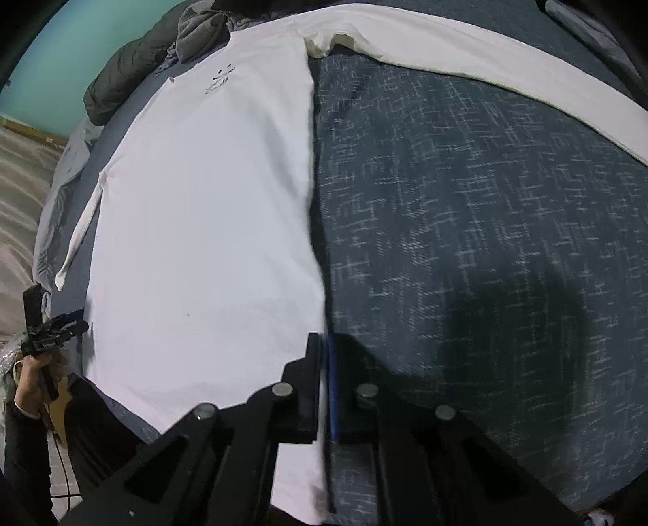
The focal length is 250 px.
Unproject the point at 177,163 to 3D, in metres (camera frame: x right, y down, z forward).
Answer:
(-0.186, -0.144, 0.251)

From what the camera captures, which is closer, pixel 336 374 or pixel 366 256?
pixel 336 374

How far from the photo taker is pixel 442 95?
0.462ft

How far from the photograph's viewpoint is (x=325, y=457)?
12.0cm

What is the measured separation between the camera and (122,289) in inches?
10.38

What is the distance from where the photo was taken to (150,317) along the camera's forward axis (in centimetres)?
21.9

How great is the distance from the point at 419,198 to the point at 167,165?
1.029 ft

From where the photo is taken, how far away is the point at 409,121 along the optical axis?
14.9cm

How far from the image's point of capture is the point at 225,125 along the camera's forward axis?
0.223m

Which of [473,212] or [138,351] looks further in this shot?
[138,351]

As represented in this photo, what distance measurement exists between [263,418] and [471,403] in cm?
9.6

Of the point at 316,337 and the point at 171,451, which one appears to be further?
the point at 316,337

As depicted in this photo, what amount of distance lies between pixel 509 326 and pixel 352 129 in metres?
0.175

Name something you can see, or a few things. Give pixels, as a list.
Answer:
- teal wall (81, 49)

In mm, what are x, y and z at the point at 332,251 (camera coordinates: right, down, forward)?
(5, -15, 149)

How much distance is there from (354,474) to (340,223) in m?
0.153

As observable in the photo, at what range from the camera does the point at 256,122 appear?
204 mm

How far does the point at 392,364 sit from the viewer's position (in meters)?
0.118
